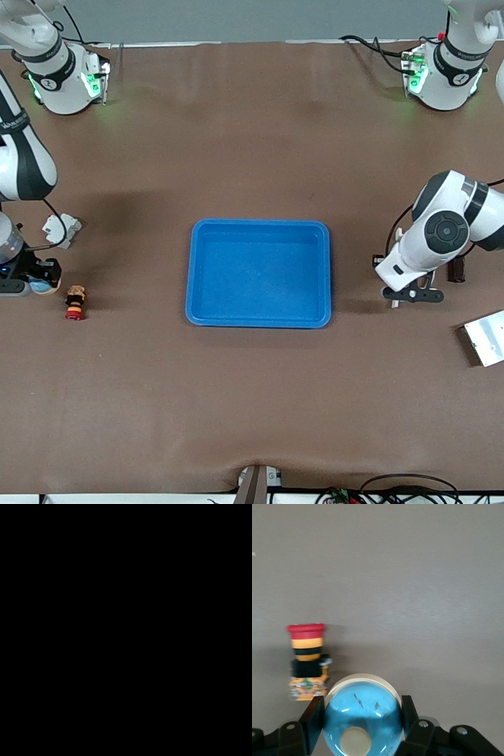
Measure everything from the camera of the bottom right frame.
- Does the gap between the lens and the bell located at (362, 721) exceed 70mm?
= yep
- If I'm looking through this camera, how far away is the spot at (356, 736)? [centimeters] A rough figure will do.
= 13
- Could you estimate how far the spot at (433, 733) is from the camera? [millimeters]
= 106
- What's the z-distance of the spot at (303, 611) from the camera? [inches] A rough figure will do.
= 9
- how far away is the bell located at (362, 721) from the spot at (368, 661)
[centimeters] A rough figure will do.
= 10
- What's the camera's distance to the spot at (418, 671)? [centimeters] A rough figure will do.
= 23
